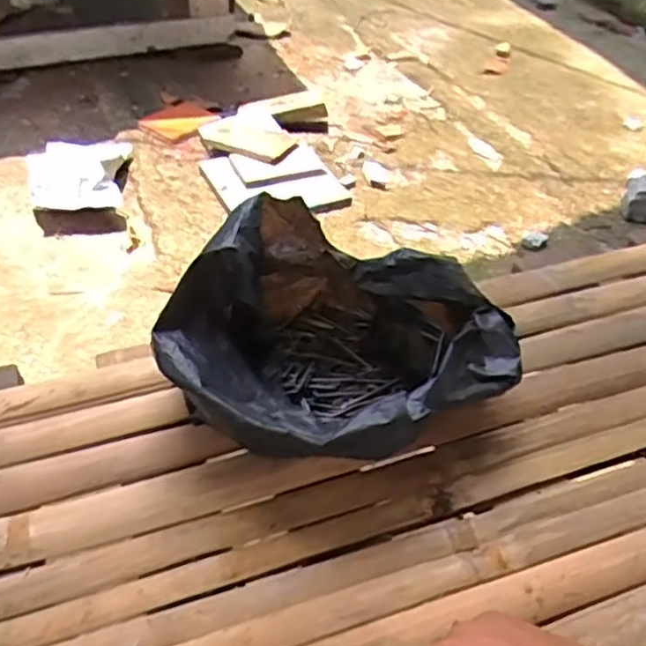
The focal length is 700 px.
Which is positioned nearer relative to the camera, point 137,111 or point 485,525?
point 485,525

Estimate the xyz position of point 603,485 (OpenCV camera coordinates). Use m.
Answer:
(0.172, 0.100, 0.427)

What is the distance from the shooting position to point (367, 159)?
154.4 centimetres

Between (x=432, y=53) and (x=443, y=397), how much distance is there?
67.99 inches

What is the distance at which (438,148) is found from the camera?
1616mm

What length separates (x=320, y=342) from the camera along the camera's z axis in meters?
0.48

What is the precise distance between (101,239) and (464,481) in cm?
107.1

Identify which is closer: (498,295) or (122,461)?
(122,461)

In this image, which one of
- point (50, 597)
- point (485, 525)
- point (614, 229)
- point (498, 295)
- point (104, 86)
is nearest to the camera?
point (50, 597)

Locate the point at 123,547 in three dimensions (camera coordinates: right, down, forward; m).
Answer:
(-0.111, 0.125, 0.390)

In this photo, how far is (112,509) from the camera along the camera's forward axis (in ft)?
1.33

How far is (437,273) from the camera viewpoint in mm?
436

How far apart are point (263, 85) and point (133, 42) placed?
0.33 metres

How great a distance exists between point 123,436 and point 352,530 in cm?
15.7

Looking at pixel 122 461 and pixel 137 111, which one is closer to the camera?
pixel 122 461

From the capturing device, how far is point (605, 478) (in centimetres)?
43.0

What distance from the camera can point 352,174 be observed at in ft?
4.89

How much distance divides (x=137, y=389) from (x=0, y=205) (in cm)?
112.1

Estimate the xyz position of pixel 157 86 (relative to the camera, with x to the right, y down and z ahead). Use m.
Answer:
(-0.391, -0.557, 1.671)

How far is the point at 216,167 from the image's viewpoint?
145.0 cm

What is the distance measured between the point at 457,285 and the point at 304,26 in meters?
1.70

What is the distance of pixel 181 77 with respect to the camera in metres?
1.73

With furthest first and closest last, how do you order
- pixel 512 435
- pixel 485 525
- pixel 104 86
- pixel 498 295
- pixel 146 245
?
pixel 104 86 > pixel 146 245 > pixel 498 295 > pixel 512 435 > pixel 485 525
